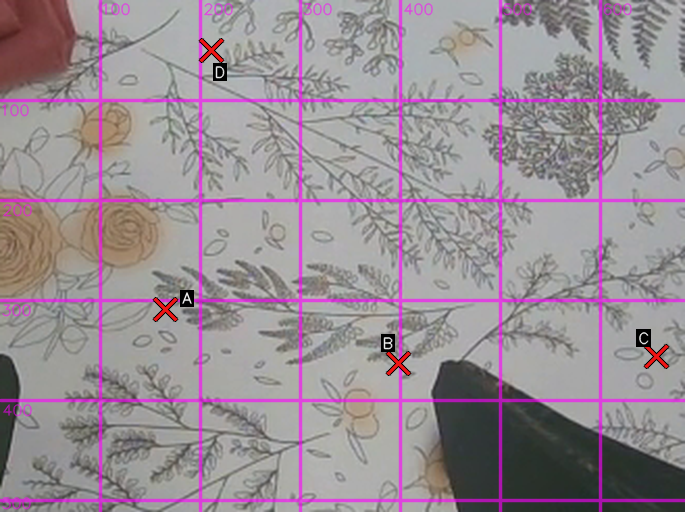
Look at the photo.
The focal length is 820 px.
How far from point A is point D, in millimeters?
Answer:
100 mm
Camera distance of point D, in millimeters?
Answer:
308 mm
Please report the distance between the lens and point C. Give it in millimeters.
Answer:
322 mm
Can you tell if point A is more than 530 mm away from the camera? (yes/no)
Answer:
no
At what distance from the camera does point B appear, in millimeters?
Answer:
297 mm
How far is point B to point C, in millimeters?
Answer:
100 mm
